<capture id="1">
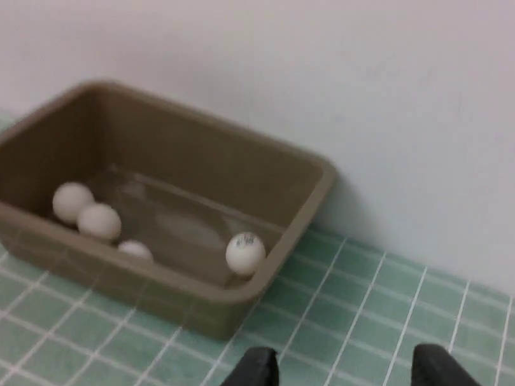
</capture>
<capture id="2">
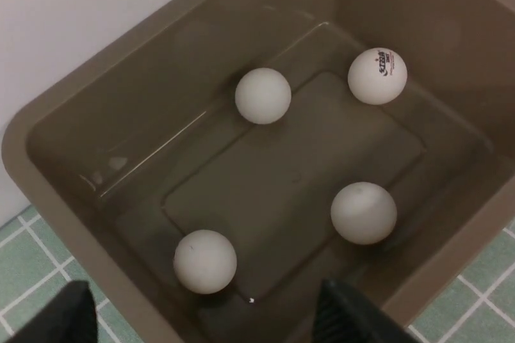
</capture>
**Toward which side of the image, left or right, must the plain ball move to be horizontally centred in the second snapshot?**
left

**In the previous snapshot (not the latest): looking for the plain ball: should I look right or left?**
left

